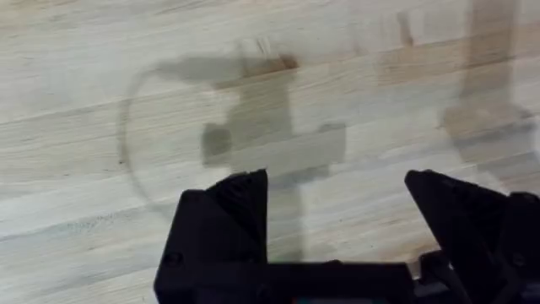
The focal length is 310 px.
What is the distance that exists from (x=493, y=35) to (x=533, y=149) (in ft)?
0.63

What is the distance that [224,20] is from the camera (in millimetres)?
384

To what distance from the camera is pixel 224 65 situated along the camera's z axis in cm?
39.4

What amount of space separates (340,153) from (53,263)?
1.371 feet

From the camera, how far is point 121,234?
41.6cm

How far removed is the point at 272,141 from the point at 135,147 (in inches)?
7.09

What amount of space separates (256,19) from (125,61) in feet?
0.56

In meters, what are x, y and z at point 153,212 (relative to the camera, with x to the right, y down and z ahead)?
(-0.155, 0.078, 0.416)

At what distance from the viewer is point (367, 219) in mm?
462

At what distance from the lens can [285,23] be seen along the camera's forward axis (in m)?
0.39

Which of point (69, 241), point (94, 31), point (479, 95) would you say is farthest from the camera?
point (479, 95)

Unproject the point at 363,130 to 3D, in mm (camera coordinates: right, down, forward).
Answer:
(136, -35, 435)

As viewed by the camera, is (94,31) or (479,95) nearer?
(94,31)

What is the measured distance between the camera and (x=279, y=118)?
416mm

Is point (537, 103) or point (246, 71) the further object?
point (537, 103)

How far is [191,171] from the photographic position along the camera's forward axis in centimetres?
41.3

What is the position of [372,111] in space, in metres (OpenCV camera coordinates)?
(0.147, -0.062, 0.432)

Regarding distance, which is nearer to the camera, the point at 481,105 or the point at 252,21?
the point at 252,21

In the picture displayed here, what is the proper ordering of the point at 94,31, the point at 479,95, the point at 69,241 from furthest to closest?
the point at 479,95 > the point at 69,241 > the point at 94,31

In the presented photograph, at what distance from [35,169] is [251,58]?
307 millimetres

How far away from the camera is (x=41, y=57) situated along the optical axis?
363mm

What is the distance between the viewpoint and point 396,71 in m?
0.43

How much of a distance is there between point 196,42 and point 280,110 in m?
0.14
